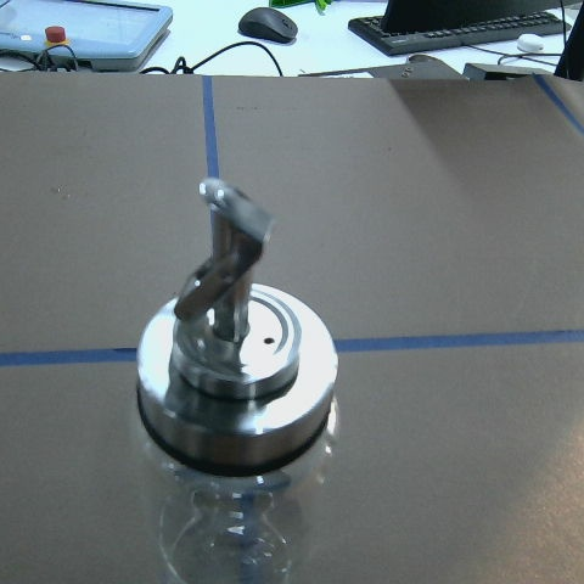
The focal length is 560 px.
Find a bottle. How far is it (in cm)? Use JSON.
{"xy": [273, 347], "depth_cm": 13.8}
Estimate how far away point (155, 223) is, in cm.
44.2
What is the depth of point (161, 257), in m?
0.414
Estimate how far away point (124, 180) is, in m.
0.481
